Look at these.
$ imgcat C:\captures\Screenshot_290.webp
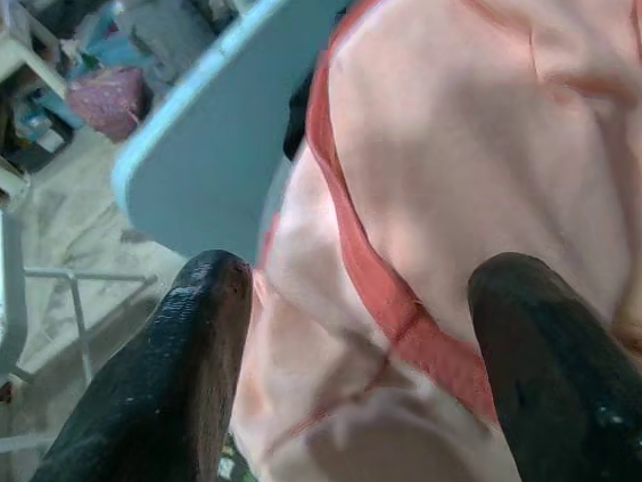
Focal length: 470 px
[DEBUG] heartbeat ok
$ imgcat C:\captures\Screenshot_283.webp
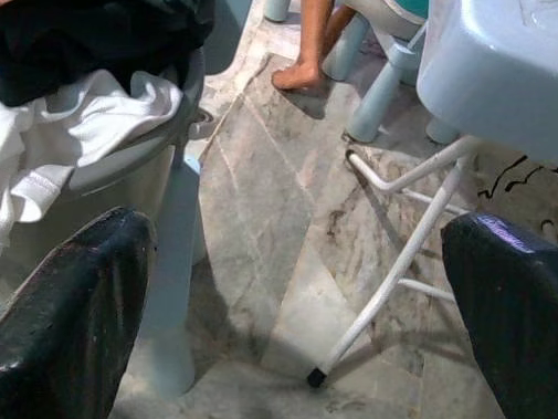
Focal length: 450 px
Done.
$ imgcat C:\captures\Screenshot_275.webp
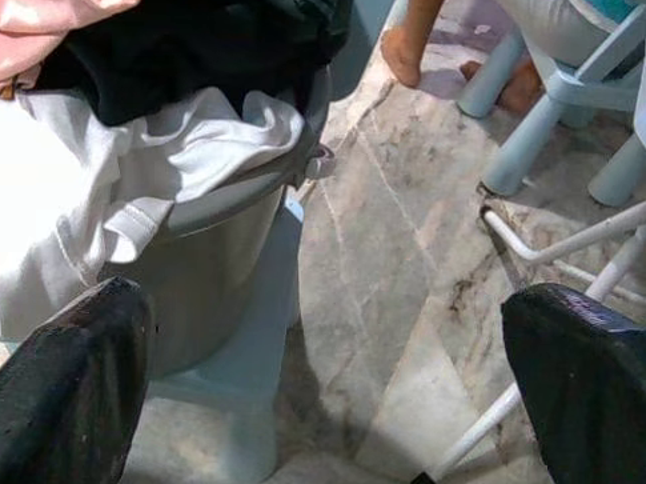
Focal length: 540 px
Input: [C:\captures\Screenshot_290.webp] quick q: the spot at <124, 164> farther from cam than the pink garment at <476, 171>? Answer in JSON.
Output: {"result": true}
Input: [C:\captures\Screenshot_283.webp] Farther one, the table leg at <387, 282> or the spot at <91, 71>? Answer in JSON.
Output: {"result": "table leg at <387, 282>"}
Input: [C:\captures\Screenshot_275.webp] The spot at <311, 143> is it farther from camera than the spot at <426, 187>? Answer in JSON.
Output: {"result": false}
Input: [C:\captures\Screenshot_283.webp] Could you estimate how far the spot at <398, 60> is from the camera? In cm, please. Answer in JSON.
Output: {"result_cm": 96}
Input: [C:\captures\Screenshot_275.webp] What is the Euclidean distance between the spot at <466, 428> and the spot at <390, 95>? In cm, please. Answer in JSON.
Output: {"result_cm": 71}
